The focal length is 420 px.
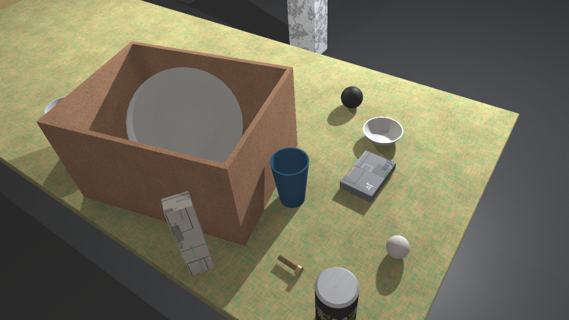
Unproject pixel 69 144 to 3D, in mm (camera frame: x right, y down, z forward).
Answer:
(-408, -30, 800)

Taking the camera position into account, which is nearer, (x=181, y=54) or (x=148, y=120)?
(x=148, y=120)

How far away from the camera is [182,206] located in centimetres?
66.1

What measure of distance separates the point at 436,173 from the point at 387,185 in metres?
0.116

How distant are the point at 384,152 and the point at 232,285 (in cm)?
46.2

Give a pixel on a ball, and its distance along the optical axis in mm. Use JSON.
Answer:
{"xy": [351, 97], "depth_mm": 1059}

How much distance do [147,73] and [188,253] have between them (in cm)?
49.6

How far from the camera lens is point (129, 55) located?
96.8cm

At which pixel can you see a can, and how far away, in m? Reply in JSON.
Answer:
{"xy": [336, 296], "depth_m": 0.612}

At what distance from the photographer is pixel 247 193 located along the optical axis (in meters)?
0.776

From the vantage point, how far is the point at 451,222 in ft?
2.734

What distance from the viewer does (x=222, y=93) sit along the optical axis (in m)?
0.865

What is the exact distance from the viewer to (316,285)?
62.7 centimetres

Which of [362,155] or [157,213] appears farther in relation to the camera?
[362,155]

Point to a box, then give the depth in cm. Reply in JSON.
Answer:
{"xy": [368, 175], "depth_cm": 90.4}

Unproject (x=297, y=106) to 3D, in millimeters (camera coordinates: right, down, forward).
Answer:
(36, -143, 1121)

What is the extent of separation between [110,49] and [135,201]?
2.455 feet

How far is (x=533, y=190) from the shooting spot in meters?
1.774

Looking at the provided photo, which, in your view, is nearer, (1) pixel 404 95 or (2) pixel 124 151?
(2) pixel 124 151

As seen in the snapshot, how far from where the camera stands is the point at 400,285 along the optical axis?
74.7 cm
